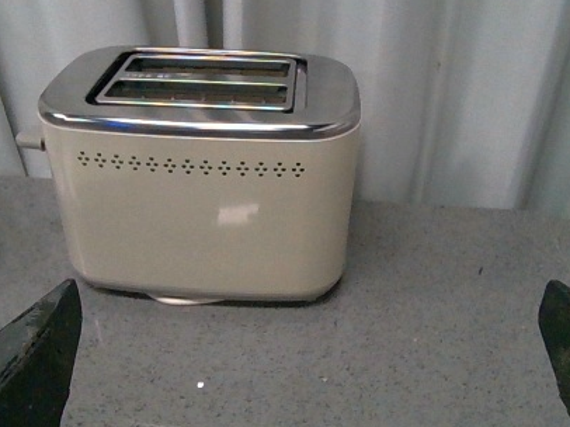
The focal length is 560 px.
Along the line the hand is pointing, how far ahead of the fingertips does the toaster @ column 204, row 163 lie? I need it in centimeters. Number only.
28.1
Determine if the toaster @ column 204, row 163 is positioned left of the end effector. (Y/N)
Y.
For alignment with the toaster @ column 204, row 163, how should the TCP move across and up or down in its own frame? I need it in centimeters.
4.5 left, 13.1 down
